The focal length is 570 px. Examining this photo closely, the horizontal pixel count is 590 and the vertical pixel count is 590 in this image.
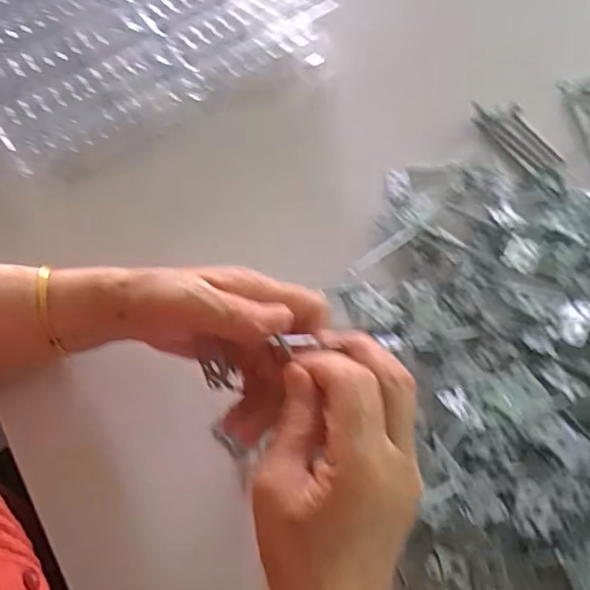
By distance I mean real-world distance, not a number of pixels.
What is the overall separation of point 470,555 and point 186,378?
0.23m

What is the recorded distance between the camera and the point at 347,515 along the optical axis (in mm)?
264

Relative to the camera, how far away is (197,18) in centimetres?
56.7

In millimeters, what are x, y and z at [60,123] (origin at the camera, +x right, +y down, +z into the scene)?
(-209, -151, 494)

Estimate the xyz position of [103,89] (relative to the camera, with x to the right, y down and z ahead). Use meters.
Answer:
(-0.176, -0.185, 0.513)

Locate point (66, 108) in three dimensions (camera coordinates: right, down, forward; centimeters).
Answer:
(-20.6, -16.7, 50.4)

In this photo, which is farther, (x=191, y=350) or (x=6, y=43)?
(x=6, y=43)

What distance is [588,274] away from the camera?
470mm

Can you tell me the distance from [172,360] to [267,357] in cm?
10.3

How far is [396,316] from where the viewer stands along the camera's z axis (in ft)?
1.48

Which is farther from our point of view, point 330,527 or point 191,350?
point 191,350

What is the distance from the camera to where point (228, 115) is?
1.786 ft

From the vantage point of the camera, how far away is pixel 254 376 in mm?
369

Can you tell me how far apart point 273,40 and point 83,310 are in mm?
336

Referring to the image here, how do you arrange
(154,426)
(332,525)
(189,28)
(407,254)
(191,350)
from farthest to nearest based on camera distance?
(189,28), (407,254), (154,426), (191,350), (332,525)

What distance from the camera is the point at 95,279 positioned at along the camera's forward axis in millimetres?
376

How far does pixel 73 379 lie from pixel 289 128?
0.31m

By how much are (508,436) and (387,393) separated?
16.6cm

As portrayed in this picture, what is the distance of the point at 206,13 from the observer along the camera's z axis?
56.8 centimetres

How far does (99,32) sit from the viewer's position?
0.55 m

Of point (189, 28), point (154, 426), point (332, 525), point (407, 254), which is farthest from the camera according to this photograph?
point (189, 28)

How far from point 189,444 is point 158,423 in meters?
0.03

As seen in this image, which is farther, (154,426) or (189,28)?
(189,28)
